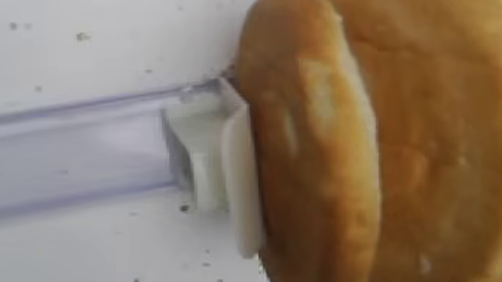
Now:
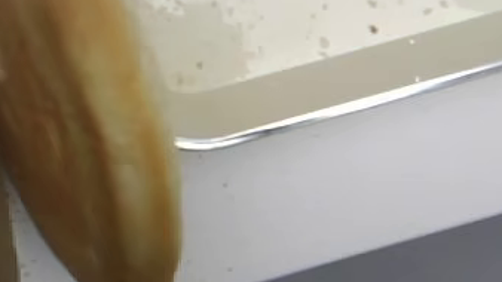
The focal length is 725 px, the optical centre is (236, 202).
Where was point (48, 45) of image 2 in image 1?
[474, 100]
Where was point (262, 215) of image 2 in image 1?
hidden
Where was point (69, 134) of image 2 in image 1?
[454, 168]
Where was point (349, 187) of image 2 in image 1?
out of view
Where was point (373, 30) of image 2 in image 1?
out of view
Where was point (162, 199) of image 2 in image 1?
out of view
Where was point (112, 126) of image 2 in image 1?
out of view
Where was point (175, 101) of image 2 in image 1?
hidden
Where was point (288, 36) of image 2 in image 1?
out of view
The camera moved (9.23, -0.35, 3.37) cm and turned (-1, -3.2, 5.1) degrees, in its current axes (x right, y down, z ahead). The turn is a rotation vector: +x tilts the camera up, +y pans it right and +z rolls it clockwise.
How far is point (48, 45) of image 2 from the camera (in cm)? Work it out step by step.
In image 1: (474, 100)
Lens distortion: small
Without the rotation = (474, 100) rotated by (1, 3.2, -5.1) degrees = (510, 62)
Shift in x = 510 − 48 = 462 px
Pixels from centre = 510 − 236 = 274 px
Depth = (focal length × move right − pixels from centre × move ahead) ÷ shift = (725 × 9.23 − 274 × 3.37) ÷ 462 = (6691.75 − 923.38) ÷ 462 = 5768.37 ÷ 462 = 12.5 cm
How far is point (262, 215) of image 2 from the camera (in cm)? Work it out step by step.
In image 1: hidden, so can't triangulate
Depth by eye ≈ 24.0 cm
